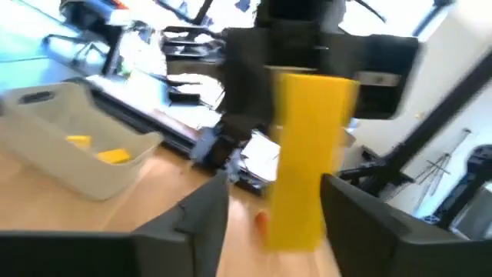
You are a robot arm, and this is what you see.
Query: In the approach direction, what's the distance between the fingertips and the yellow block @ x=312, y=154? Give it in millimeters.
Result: 15 mm
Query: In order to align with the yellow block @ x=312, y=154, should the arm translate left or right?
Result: right
